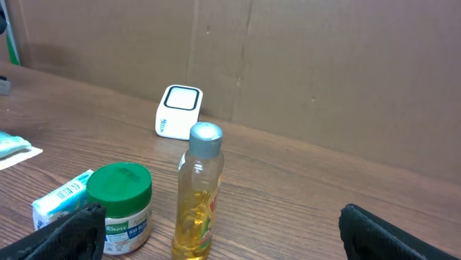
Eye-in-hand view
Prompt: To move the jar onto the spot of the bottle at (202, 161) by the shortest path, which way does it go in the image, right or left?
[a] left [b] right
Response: [b] right

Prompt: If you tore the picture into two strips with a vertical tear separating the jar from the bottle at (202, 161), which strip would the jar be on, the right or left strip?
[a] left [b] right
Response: [a] left

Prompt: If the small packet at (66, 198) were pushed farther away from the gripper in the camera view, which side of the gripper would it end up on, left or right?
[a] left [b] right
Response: [a] left

